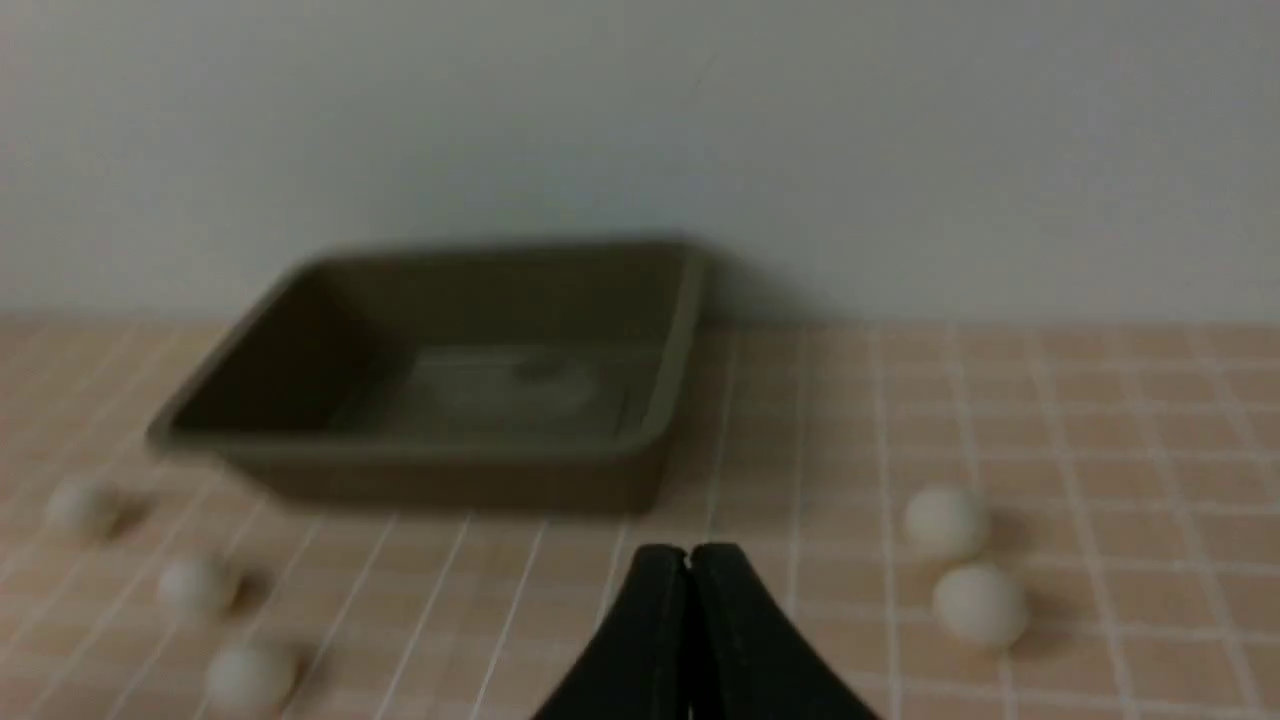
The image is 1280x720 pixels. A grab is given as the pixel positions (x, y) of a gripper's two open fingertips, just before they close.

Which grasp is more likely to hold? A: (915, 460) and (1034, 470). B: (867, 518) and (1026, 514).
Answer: B

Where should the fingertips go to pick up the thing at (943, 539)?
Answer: [[885, 520], [1011, 532]]

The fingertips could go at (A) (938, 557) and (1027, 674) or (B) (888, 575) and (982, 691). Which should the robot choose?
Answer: A

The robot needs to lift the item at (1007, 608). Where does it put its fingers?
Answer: [[912, 601], [1051, 625]]

